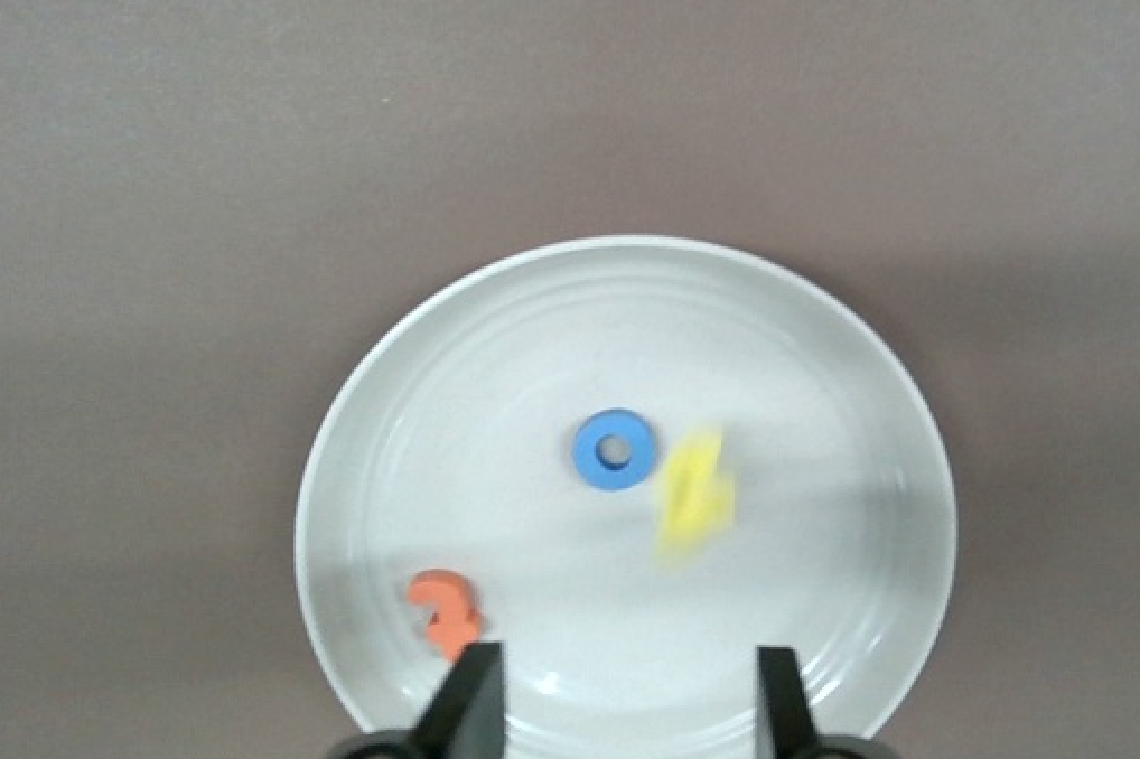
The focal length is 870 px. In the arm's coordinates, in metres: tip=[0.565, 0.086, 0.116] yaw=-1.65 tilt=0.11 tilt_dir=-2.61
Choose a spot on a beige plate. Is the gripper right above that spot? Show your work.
Beige plate: at (820, 422)
Where the gripper would land: (630, 492)
Error right in the picture ~ 0.060 m
Error up in the picture ~ 0.023 m
Picture right, in the arm's axes = (cos(yaw), sin(yaw)) = (cos(-1.65), sin(-1.65)) = (-0.079, -0.997)
Picture up, in the arm's axes = (-sin(yaw), cos(yaw)) = (0.997, -0.079)
Move = error right * picture right + error up * picture up = 0.060 * (-0.079, -0.997) + 0.023 * (0.997, -0.079) = (0.018, -0.062) m
Goal = tip + move = (0.565, 0.086) + (0.018, -0.062) = (0.583, 0.024) m
Distance to move = sqrt(0.018**2 + (-0.062)**2) = 0.065 m
Lined up (within 0.02 m)? 0.065 >= 0.02, so no
